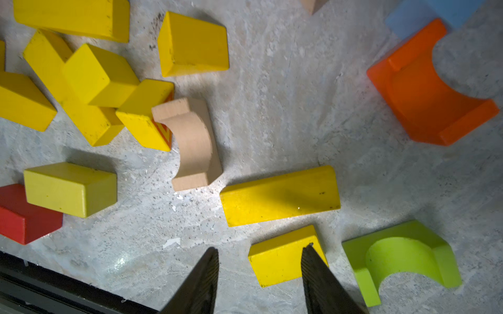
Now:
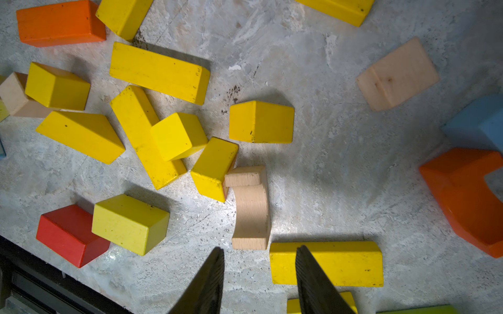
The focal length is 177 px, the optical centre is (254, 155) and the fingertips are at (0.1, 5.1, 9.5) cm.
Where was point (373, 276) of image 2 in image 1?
[329, 198]
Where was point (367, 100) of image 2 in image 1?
[302, 3]
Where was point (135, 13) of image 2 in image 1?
out of view
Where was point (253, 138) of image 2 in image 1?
[173, 58]
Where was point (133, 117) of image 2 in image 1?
[50, 65]
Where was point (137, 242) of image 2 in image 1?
[76, 203]
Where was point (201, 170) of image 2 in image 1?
[127, 109]
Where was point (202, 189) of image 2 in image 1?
[140, 138]
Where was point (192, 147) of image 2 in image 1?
[111, 83]
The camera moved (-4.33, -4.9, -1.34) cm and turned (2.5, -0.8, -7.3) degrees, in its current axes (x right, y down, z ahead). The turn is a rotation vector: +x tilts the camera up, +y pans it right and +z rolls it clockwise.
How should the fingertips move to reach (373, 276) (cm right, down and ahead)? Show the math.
Same point in image 1: (329, 198)
Lens distortion: small, but non-square pixels can throw off triangulation
Depth by eye ≈ 14.4 cm
Right of the camera ≈ 9.7 cm
Down from the camera ≈ 9.2 cm
Offset = (right, down, depth) - fingertips = (9.7, 9.2, 14.4) - (0.1, 5.1, 9.5) = (9.6, 4.1, 4.9) cm
Between the fingers? no
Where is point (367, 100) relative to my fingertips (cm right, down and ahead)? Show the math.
Same point in image 1: (302, 3)
Lens distortion: small
With the camera's turn undone = (302, 3) rotated by (-2.5, 0.8, 7.3) degrees = (321, 22)
Parallax in y = 22 - 100 = -78 px
Pixels from centre = 22 - 155 = -133 px
Depth = (focal length * move down - pixels from centre * move ahead) / parallax = (177 * (-4.9) - (-133) * (-1.34)) / (-78) = (-867.3 - 178.22) / (-78) = -1045.52 / (-78) = 13.4 cm
Right of the camera ≈ 8.6 cm
Down from the camera ≈ -3.8 cm
Offset = (right, down, depth) - fingertips = (8.6, -3.8, 13.4) - (0.1, 5.1, 9.5) = (8.5, -8.9, 3.9) cm
Between the fingers? no
